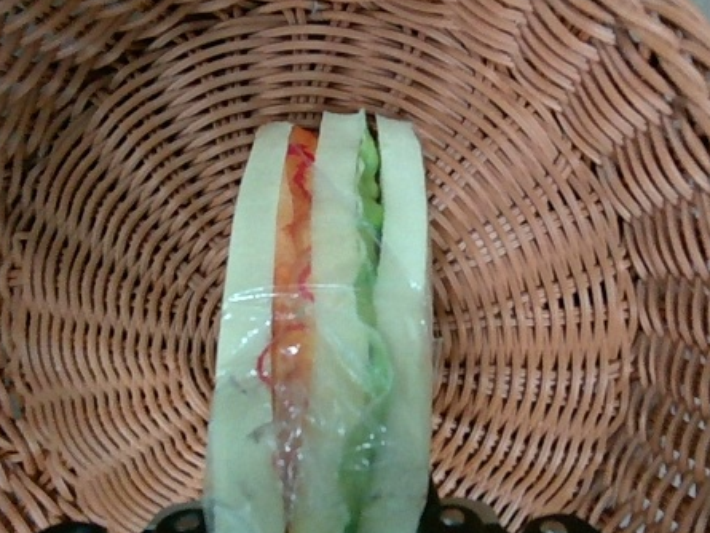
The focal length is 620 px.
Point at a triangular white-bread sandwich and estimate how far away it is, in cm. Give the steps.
Location: (319, 439)
Endpoints: (219, 352), (431, 359)
Size in the image = sqrt((431 - 219)^2 + (359 - 352)^2) = 212 px
Real size ≈ 4.6 cm
Distance from the camera = focal length * real size / size in the image = 620 * 4.6 / 212 = 13.5 cm
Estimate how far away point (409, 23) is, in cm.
18.7
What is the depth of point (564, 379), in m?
0.200
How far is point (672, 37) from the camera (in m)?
0.145
